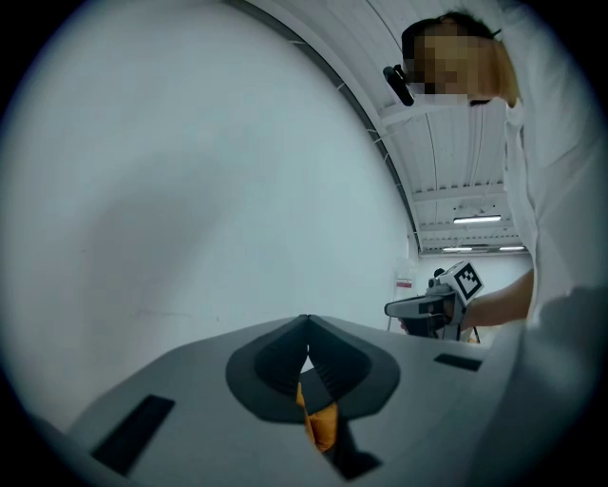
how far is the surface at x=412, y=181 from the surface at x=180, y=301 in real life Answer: 3.145 meters
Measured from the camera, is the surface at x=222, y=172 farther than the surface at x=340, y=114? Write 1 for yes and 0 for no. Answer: 0
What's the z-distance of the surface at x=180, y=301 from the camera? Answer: 0.267 meters
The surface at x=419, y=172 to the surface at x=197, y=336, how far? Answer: 3.041 meters
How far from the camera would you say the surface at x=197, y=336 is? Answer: 0.279 meters
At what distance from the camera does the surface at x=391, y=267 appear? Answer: 1.521 meters
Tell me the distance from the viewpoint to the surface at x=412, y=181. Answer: 2.100 meters
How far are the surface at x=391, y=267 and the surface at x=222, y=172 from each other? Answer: 1.772 meters
